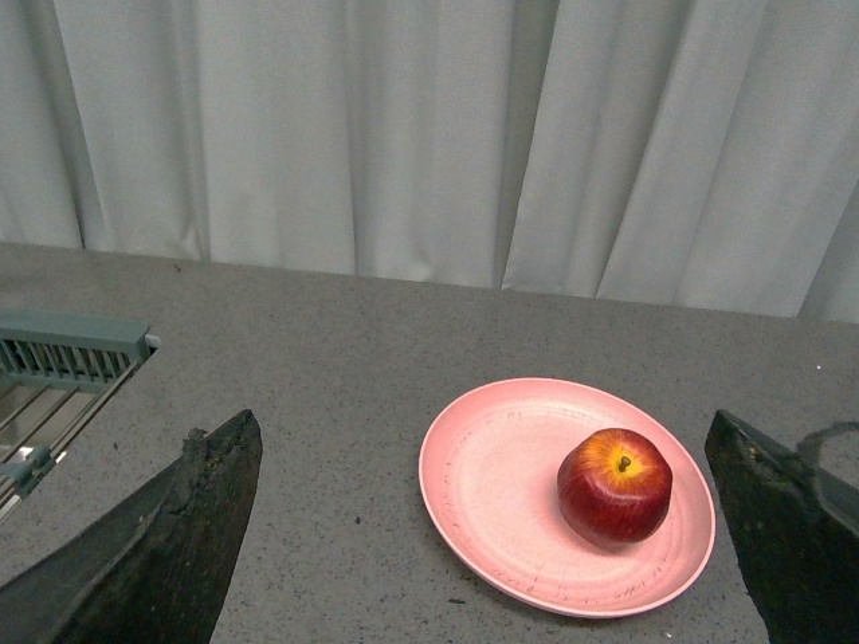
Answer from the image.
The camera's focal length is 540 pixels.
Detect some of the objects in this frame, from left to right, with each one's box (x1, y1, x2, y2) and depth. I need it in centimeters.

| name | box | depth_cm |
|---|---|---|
| white curtain | [0, 0, 859, 322] | 59.5 |
| gray dish rack | [0, 310, 157, 522] | 63.7 |
| pink plate | [419, 378, 715, 619] | 45.9 |
| red apple | [557, 428, 672, 547] | 36.0 |

